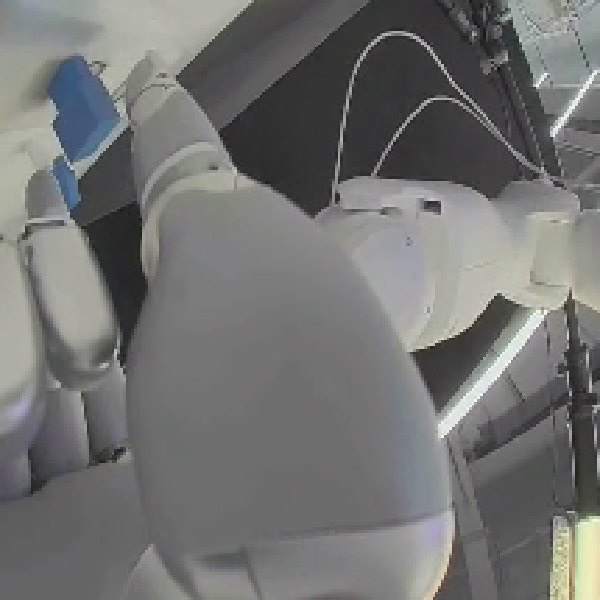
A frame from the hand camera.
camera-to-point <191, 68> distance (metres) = 0.233
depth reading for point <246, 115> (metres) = 0.632
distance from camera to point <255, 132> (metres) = 0.649
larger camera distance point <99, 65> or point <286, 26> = point <286, 26>
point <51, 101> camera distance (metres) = 0.118
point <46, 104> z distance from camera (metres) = 0.115
